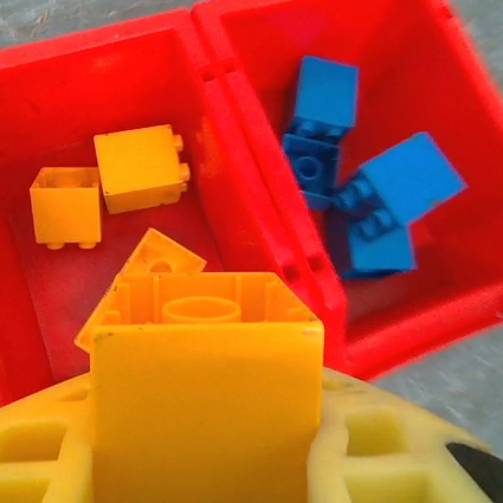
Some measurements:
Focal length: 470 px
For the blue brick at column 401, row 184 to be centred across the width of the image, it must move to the left.
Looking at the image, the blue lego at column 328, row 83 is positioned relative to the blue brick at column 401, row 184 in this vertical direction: up.
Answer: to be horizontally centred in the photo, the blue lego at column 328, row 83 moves left.
